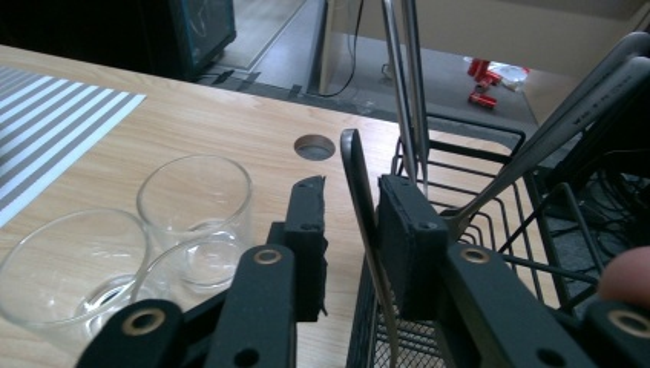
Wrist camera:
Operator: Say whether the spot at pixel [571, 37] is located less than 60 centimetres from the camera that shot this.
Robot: No.
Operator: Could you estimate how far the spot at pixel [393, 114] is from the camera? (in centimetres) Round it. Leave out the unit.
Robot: 166
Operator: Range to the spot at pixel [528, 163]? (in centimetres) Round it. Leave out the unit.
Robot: 19
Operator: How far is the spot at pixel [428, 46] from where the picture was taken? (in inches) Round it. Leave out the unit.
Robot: 58
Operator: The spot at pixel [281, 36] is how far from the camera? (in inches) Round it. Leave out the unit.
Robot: 88
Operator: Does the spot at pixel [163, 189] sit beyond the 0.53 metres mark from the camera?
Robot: No.
